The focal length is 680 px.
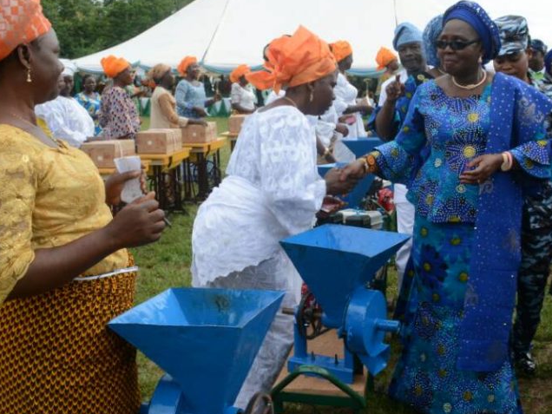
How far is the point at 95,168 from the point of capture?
6.17 feet

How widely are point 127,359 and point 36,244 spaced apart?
433mm

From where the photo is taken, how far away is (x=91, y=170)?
1.84m

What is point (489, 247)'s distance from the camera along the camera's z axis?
10.4 feet

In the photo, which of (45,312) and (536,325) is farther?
(536,325)

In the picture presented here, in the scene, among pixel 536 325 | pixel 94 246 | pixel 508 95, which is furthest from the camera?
pixel 536 325

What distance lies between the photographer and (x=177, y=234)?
824cm

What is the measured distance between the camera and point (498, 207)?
3159 mm

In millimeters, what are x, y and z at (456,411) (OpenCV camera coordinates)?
(910, 1030, 3364)

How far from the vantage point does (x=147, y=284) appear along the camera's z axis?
6273 millimetres

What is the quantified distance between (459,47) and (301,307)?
1415mm

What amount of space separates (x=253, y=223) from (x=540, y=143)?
142 centimetres

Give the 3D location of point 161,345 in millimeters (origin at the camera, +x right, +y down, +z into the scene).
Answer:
(-284, 346, 1729)

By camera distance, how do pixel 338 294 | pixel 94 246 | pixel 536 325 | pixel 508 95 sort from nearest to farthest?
pixel 94 246, pixel 338 294, pixel 508 95, pixel 536 325

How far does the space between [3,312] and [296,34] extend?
1.96m

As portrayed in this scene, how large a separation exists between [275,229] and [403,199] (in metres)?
2.49

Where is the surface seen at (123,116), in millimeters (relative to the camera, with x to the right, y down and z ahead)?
(-1870, -1119, 8528)

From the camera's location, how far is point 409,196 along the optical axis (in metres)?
3.51

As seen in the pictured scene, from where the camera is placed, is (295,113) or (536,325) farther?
(536,325)

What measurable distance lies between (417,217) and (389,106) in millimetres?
1286

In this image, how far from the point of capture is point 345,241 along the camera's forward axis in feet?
9.52

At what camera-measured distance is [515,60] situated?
13.0 ft

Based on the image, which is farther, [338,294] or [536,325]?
[536,325]
